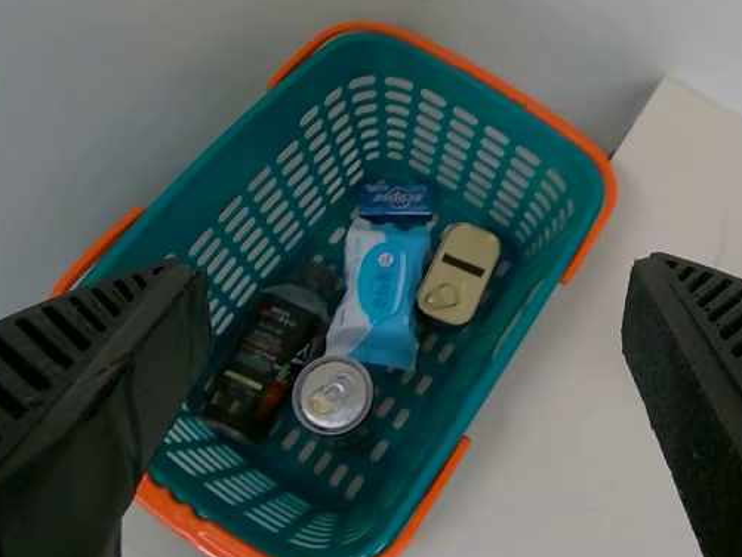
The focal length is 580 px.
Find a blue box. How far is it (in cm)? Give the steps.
Position in the image: (394, 200)
Edges: (360, 200), (431, 203)
Size in the image = √((431 − 360)² + (203 − 200)²) = 71 px
True size ≈ 7.4 cm
Distance = focal length × true size / size in the image = 580 × 7.4 / 71 = 60.5 cm
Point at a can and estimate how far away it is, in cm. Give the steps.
Position in the image: (332, 396)
Edges: (291, 396), (372, 396)
Size in the image = 372 − 291 = 81 px
True size ≈ 5.6 cm
Distance = focal length × true size / size in the image = 580 × 5.6 / 81 = 40.1 cm
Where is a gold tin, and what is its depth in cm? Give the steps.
Position in the image: (459, 271)
Edges: (438, 320), (479, 228)
Size in the image = √((479 − 438)² + (320 − 228)²) = 101 px
True size ≈ 9.9 cm
Distance = focal length × true size / size in the image = 580 × 9.9 / 101 = 56.9 cm
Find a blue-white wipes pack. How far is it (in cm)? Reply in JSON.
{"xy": [378, 292], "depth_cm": 52.7}
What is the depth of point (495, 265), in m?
0.587
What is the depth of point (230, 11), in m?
0.484
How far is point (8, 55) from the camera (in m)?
0.352
